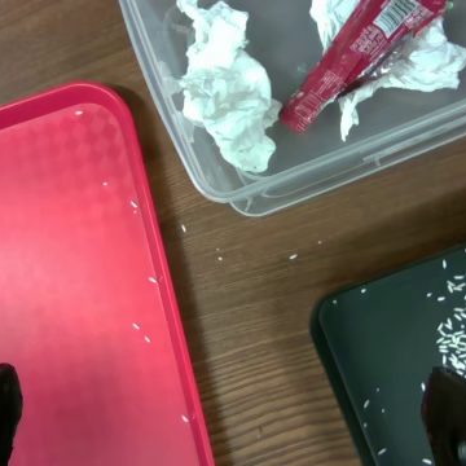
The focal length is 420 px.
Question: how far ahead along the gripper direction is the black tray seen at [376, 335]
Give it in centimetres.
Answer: Looks like 18.2 centimetres.

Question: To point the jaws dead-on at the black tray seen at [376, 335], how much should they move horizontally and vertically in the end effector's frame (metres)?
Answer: It's 0.115 metres right and 0.130 metres down in the gripper's frame.

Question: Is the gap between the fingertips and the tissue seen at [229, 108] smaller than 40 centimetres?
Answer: yes

